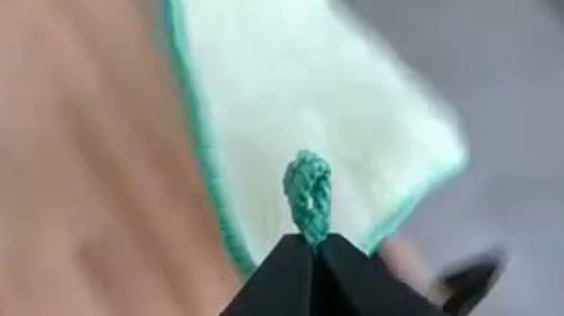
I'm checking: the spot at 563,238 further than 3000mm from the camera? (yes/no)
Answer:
no
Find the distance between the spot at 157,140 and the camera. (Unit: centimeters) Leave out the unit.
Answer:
49.4
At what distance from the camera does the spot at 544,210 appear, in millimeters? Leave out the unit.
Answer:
1546
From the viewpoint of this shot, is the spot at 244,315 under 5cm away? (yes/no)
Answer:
no
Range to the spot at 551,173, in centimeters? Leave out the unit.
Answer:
159.3
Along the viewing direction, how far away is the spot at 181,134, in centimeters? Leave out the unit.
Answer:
50.0
